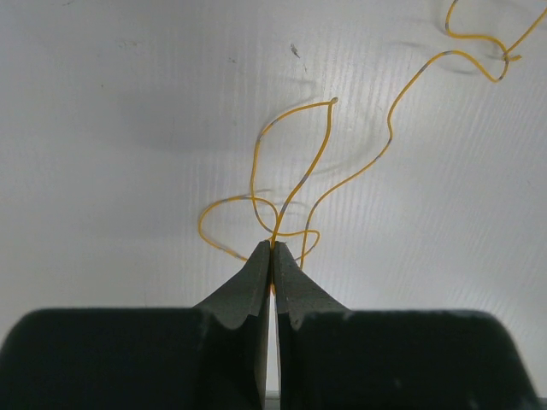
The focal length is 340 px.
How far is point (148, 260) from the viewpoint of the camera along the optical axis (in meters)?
0.23

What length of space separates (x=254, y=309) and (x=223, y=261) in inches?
6.17

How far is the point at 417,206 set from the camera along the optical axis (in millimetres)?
218

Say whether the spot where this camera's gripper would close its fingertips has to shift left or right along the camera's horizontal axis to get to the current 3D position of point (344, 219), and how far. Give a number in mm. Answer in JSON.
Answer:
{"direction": "right", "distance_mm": 47}

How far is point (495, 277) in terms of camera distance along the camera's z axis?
0.814 feet

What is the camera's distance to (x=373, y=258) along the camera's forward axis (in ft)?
0.77

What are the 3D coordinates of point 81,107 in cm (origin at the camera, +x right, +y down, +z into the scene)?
(-10.6, -5.6, 18.1)

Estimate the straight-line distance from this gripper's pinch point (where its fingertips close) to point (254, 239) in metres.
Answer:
0.07

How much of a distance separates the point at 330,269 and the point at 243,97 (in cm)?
12.9

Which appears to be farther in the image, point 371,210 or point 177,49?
point 371,210

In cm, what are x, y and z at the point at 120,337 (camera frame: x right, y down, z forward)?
(-1.5, 1.2, 3.2)

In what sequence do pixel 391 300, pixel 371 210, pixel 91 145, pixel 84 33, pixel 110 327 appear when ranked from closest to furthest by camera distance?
pixel 110 327
pixel 84 33
pixel 91 145
pixel 371 210
pixel 391 300

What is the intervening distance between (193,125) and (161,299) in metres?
0.13

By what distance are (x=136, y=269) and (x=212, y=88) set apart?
132 millimetres

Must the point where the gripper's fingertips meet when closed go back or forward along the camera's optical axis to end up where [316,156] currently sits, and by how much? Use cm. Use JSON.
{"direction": "forward", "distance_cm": 5.1}

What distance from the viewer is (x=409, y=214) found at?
0.22 m

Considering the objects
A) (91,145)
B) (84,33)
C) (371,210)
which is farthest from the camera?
(371,210)

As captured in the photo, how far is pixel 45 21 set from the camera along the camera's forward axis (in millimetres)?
163

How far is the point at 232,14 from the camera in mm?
166

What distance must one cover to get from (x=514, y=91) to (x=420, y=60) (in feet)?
0.20

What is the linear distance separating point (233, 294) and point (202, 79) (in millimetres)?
132

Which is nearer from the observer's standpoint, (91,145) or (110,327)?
(110,327)

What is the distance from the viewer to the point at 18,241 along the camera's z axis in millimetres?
215

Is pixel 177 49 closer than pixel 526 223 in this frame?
Yes

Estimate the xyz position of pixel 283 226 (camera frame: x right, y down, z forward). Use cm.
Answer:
(0.5, 1.1, 22.0)

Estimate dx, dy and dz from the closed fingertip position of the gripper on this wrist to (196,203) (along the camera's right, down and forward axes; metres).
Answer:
(-0.048, -0.021, 0.060)

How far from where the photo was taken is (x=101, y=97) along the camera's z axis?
180 millimetres
